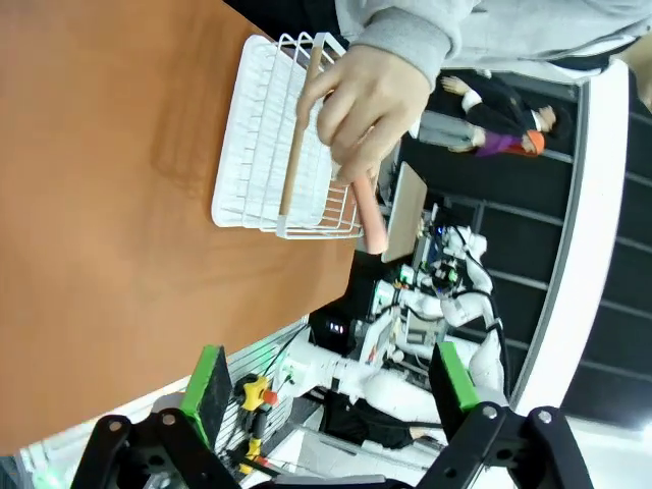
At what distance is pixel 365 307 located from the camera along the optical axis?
2213mm

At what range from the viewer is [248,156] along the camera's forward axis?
0.59m

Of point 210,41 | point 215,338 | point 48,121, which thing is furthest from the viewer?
point 215,338

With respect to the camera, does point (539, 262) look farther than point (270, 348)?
Yes

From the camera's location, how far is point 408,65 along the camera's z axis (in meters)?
0.32

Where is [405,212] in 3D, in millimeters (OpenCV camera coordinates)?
(536, -251, 2420)

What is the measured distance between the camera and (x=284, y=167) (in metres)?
0.70

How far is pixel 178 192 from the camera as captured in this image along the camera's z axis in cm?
47.2

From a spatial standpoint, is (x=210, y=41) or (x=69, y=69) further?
(x=210, y=41)

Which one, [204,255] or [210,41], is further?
[204,255]

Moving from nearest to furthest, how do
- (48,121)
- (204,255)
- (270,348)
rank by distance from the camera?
(48,121), (204,255), (270,348)

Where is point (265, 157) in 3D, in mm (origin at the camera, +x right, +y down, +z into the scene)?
(-106, -163, 631)

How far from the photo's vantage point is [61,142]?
0.950 feet

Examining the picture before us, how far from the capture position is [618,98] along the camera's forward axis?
11.336 ft

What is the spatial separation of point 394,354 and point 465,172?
9.197ft

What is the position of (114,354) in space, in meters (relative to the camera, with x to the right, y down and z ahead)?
(-0.278, 0.137, 0.419)

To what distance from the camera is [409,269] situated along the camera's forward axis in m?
2.98

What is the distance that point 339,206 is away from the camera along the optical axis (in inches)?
41.16

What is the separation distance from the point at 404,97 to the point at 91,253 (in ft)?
1.22

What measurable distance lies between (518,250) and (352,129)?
485.3 centimetres

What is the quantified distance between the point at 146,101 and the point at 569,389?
5.45 meters

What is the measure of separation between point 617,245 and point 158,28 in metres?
5.23

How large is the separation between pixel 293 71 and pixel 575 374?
5.18 meters
